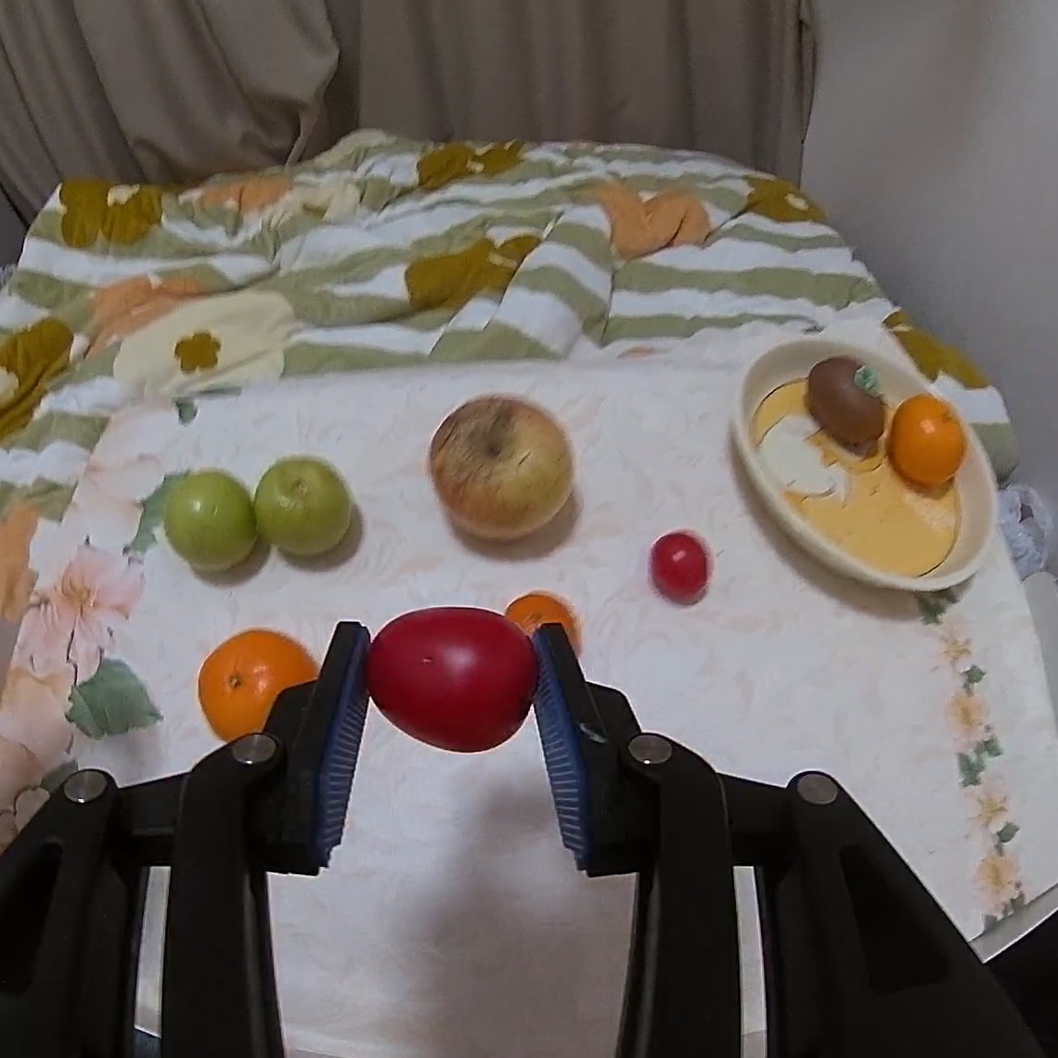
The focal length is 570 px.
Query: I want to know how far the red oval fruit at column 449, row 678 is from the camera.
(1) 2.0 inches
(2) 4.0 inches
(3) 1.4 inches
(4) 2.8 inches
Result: 2
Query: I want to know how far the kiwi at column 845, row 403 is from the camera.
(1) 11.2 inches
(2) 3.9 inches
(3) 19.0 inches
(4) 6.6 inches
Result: 1
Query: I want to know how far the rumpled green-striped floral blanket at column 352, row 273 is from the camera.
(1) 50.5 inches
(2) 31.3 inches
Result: 2
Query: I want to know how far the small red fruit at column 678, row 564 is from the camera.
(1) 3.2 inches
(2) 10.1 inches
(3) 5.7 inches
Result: 2
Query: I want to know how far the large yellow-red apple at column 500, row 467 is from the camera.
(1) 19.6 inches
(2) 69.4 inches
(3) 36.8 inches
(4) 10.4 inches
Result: 4
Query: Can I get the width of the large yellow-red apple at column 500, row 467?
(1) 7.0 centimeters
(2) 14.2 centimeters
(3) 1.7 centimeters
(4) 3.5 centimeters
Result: 1
